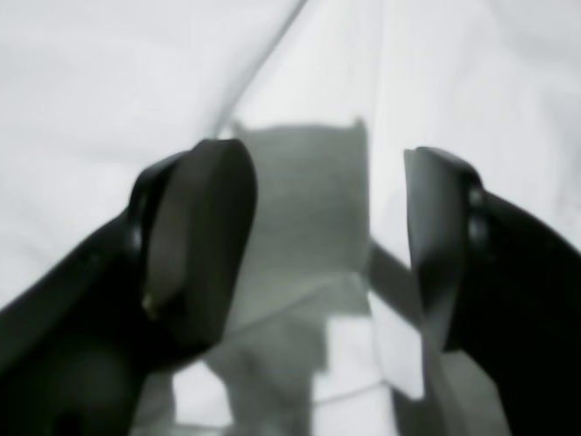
Given 10 cm, is the surface at column 156, row 239 nearer the camera than that? (Y/N) -> Y.
Guess how far the surface at column 91, row 274 is from the lens. Report lengths in cm. Roughly is fine. Tell me briefly. -> That's 8 cm.
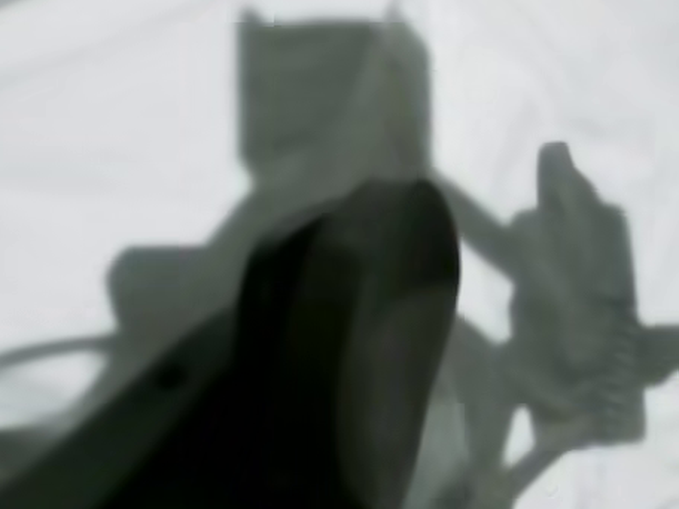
Given 40 cm, is the surface at column 609, row 298 nearer the camera than that? (Y/N) -> Y.
Guess how far the surface at column 69, row 395 is from the lens. Report lengths in cm. Roughly is fine. Tell me briefly. -> That's 20 cm.
